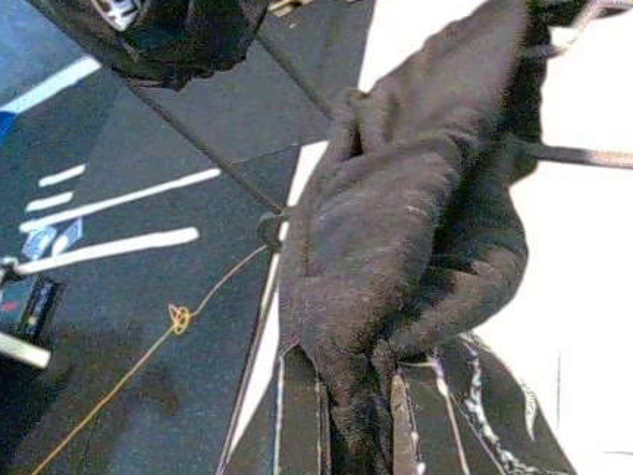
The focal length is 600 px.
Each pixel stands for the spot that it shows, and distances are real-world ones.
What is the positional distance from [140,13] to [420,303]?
0.67 metres

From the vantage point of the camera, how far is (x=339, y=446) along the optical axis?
3.23 inches

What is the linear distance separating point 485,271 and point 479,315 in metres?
0.02

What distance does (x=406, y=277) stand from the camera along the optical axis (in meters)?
0.10

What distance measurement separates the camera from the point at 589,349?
90.8cm

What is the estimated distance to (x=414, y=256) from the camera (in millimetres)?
108

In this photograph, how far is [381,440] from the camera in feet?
0.27

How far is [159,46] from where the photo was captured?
73.1 cm

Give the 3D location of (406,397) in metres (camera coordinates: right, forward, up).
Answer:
(0.012, 0.079, -0.022)

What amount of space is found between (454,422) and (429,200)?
61 millimetres

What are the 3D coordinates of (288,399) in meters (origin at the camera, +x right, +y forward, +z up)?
(-0.004, 0.079, -0.022)

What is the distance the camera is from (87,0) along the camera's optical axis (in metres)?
0.70

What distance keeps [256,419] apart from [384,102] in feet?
0.63

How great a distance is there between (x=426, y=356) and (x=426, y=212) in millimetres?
40

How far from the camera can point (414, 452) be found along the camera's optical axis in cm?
7.1

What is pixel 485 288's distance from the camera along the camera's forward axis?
0.12 metres

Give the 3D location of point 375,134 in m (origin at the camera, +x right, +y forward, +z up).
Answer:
(0.022, 0.222, 0.038)
